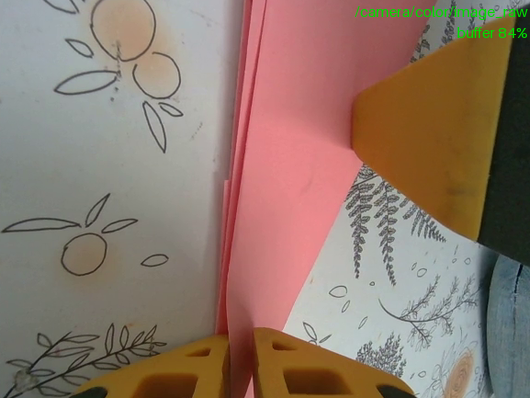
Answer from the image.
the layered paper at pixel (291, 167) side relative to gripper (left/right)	right
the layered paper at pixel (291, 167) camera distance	9 centimetres
